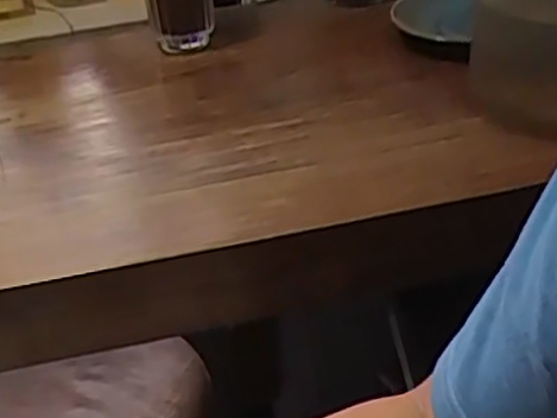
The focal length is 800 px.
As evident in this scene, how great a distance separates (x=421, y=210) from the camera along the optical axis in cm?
55.8

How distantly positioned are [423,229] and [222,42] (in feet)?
1.075

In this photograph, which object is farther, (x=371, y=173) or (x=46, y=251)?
(x=371, y=173)

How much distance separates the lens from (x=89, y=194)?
589 mm

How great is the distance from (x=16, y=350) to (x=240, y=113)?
0.876 feet

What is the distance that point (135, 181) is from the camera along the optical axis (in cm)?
60.7

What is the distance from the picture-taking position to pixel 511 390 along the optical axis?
320 millimetres

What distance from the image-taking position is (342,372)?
1313mm

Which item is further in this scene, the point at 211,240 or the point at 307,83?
the point at 307,83

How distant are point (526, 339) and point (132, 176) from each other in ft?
1.227

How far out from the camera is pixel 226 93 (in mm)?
706

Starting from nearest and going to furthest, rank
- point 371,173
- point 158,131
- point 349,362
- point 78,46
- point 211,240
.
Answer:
1. point 211,240
2. point 371,173
3. point 158,131
4. point 78,46
5. point 349,362

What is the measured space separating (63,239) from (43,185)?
0.079 m

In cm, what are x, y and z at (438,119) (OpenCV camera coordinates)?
(12.7, -7.1, 65.0)

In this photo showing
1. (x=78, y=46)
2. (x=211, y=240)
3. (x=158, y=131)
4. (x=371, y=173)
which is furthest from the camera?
(x=78, y=46)

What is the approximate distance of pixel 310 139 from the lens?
63.6 centimetres

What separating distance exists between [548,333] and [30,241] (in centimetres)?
36.3

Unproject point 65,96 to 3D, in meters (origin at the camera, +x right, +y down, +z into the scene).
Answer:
(-0.194, -0.102, 0.722)

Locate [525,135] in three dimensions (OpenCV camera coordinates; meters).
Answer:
(0.184, -0.054, 0.614)

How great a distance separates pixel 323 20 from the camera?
0.836 metres

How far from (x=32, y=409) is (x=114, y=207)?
411 millimetres

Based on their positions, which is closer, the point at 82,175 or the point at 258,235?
the point at 258,235

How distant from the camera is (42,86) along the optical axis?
738mm
